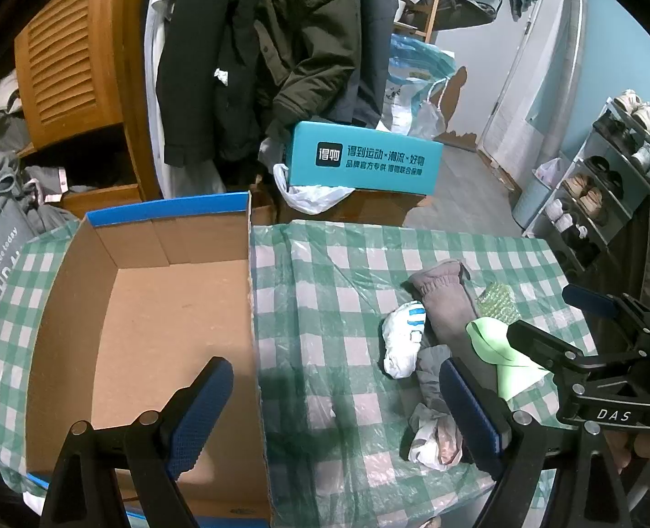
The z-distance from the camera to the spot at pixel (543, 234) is 106.6 centimeters.
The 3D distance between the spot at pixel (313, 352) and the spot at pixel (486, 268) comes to 34.3 centimeters.
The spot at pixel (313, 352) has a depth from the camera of 29.2 centimeters.
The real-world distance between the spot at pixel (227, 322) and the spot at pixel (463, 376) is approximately 28.1 centimeters.
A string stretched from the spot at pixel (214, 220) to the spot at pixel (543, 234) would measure 142.8 centimeters.
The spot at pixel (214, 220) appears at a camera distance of 30.5 centimeters.
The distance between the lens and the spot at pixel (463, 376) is 8.5 centimeters.
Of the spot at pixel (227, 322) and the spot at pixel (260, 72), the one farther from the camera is the spot at pixel (260, 72).
